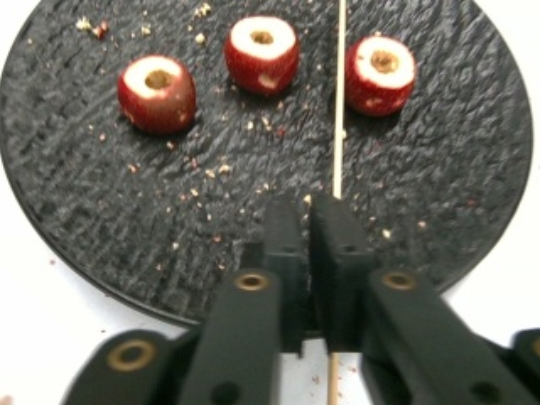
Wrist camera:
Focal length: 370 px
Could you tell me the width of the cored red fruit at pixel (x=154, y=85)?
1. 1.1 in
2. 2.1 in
1.

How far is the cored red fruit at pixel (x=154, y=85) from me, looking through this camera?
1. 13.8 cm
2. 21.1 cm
1.

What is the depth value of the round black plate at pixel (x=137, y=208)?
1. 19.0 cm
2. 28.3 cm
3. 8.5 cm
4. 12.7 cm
4.

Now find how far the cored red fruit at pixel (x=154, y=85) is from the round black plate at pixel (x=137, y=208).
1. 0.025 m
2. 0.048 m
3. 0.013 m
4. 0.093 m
2.

